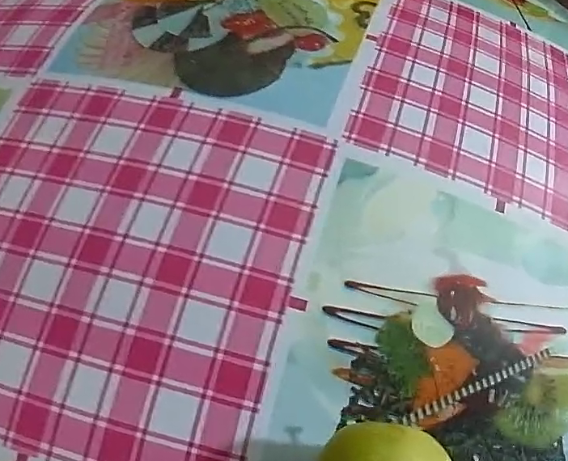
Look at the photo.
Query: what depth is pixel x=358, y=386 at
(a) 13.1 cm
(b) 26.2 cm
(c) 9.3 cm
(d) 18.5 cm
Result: (a)
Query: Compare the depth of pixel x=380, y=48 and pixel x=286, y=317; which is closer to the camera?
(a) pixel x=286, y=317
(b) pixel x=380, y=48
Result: (a)
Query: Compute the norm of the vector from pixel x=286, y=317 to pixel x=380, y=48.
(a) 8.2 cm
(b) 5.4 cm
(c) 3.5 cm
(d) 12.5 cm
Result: (d)
